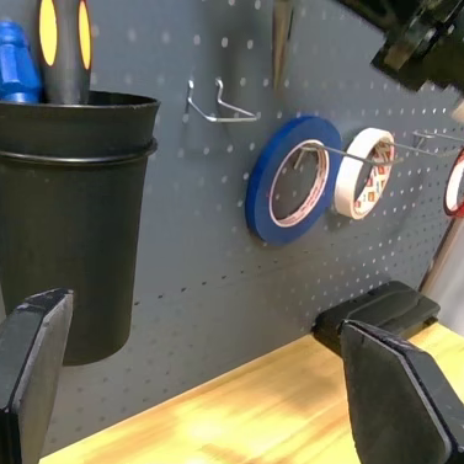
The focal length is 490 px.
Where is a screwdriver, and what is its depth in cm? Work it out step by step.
Position in the image: (63, 19)
Edges: (41, 52), (91, 52)
Size in the image = 91 - 41 = 50 px
True size ~ 2.2 cm
Distance = focal length * true size / size in the image = 490 * 2.2 / 50 = 21.6 cm
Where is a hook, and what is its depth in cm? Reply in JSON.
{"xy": [249, 117], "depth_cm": 37.1}
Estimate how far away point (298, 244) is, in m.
0.50
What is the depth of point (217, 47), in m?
0.32
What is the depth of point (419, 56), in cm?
22.7
